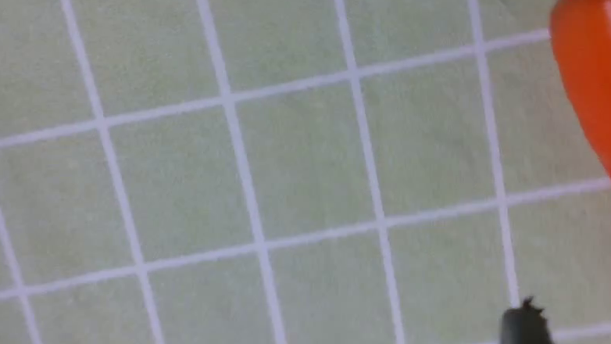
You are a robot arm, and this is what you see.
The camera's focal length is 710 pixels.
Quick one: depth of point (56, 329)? about 24.1 cm
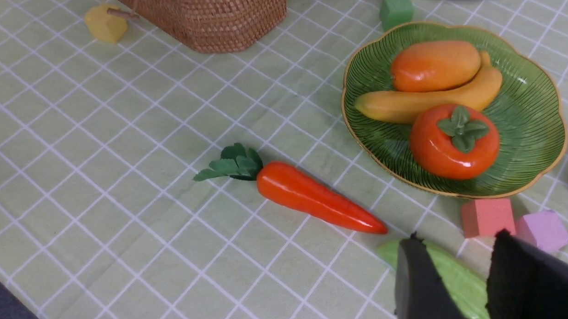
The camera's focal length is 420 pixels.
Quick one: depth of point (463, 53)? about 44.0 cm
